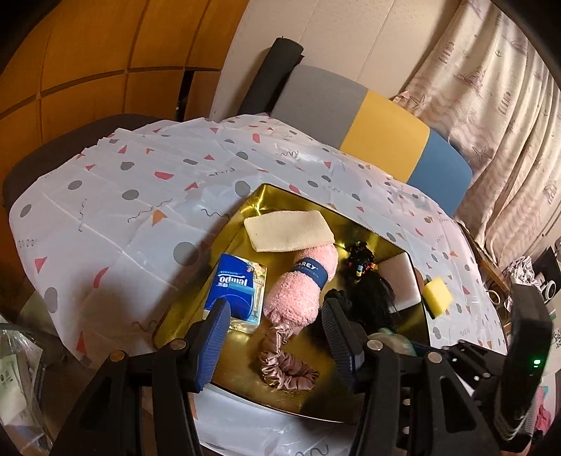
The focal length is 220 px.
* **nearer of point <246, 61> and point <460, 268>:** point <460, 268>
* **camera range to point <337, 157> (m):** 0.715
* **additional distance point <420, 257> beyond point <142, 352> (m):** 0.315
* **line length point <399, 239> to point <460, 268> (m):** 0.312
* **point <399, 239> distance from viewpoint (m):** 0.477
